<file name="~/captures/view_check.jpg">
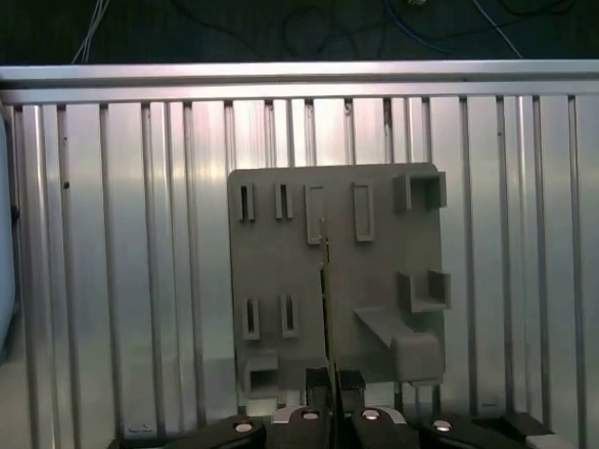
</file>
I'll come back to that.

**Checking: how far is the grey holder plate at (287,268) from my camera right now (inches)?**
Approximately 15.5 in.

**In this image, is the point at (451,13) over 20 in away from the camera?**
Yes.

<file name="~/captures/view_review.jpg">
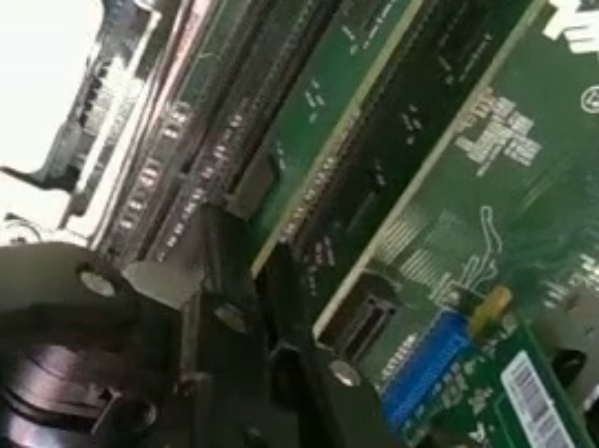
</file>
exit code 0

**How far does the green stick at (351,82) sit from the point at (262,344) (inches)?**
Just about 2.0 in.

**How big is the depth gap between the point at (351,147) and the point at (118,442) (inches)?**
by 2.4 in

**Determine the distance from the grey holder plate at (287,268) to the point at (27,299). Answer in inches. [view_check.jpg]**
9.9 in

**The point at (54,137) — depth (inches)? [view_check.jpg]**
That's 15.4 in.

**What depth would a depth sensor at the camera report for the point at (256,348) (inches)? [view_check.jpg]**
15.4 in or so.

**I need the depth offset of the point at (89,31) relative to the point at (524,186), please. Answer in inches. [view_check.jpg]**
Roughly 32.7 in farther from the camera.

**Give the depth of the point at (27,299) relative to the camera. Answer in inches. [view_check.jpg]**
I'd say 15.2 in.

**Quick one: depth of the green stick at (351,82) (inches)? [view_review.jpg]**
Approximately 6.1 in.

